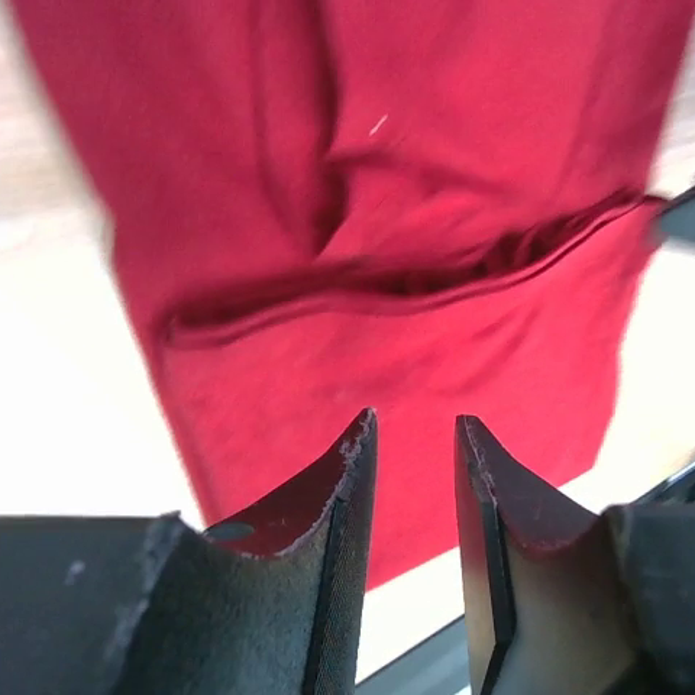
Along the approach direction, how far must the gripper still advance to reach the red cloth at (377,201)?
9.0 cm

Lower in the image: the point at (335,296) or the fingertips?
the fingertips

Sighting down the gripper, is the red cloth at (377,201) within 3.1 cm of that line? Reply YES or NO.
YES

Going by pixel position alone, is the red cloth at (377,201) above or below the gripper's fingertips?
above

